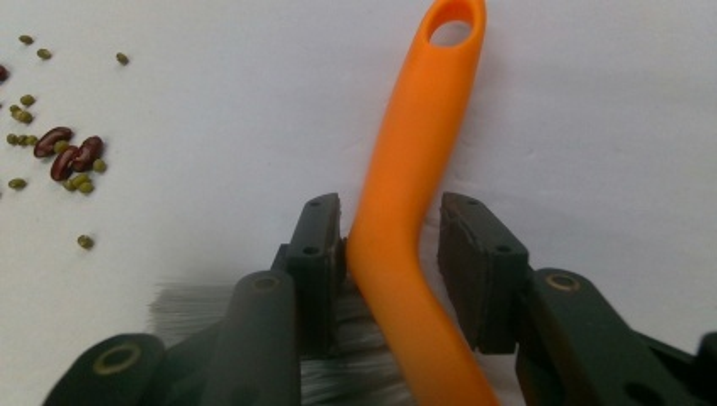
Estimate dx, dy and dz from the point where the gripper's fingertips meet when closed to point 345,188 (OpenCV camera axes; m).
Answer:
(-0.013, -0.011, 0.012)

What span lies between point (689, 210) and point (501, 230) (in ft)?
0.240

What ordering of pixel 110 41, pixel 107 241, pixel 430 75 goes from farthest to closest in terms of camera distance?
pixel 110 41 → pixel 107 241 → pixel 430 75

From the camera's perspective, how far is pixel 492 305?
70 millimetres

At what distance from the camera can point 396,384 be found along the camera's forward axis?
83 mm

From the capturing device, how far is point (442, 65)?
10.0 cm

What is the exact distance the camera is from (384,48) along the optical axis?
0.148m

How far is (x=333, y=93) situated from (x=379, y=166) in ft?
0.194

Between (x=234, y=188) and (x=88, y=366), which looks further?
(x=234, y=188)

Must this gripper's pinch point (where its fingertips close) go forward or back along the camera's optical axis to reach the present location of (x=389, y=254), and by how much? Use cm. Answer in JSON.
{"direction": "back", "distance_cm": 2.7}

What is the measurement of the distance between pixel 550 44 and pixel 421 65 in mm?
69

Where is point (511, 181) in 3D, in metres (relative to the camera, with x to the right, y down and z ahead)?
(0.049, -0.006, 0.117)

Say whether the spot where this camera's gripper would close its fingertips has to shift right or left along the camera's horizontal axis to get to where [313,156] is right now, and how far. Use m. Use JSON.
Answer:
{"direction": "left", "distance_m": 0.025}

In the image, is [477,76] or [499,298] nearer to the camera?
[499,298]

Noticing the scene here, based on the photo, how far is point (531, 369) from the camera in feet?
0.209

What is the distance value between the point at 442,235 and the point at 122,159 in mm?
127

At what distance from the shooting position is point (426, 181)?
0.092m

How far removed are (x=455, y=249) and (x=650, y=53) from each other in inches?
4.47

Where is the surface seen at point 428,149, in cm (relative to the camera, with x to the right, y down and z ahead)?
(1.8, -1.3, 9.3)

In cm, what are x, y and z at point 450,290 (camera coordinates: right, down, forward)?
(2.1, 2.0, 8.5)

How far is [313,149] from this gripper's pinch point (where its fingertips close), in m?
0.041

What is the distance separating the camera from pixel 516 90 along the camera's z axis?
13.1 cm

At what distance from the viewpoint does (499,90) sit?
5.19 inches

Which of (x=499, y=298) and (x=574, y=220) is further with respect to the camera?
(x=574, y=220)

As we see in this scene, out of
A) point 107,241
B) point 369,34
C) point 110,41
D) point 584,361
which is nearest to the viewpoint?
point 584,361

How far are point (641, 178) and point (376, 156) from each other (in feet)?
0.274

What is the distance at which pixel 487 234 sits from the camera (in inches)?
2.93
